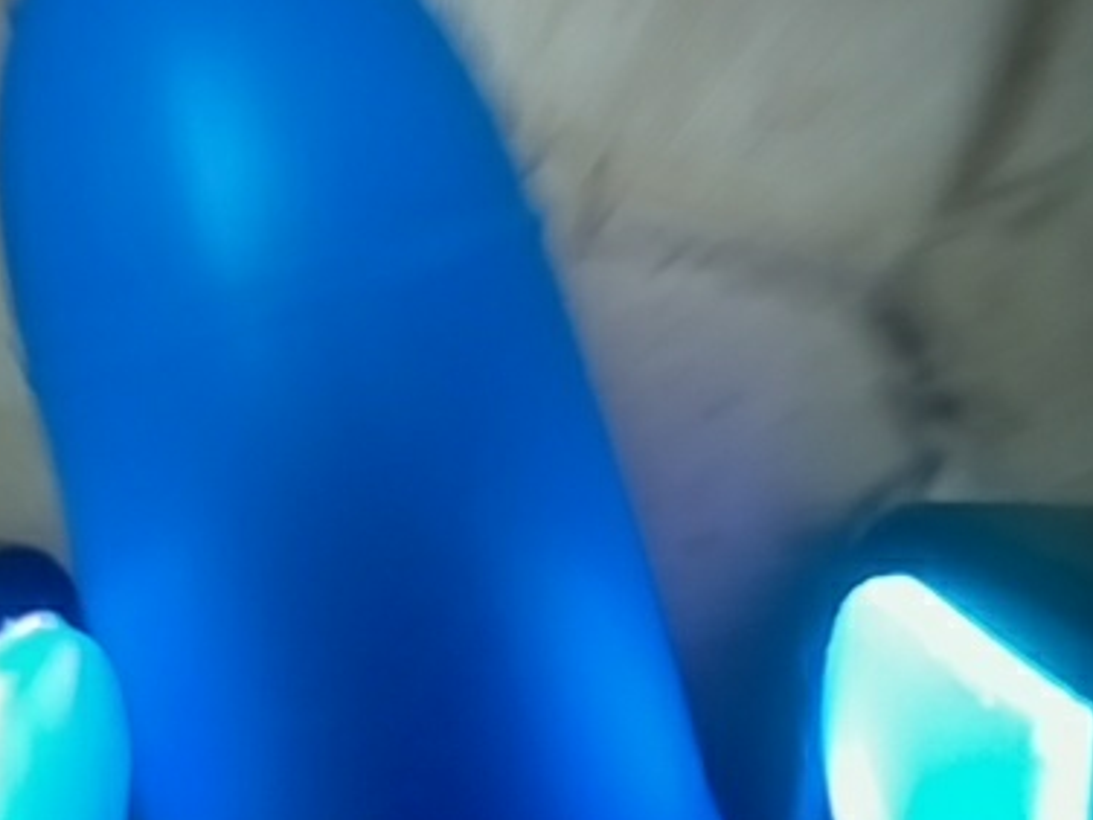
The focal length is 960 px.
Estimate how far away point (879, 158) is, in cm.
7.2
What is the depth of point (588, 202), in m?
0.074
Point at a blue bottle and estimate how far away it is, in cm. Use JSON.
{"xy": [359, 559], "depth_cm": 5.3}
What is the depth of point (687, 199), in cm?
7.3
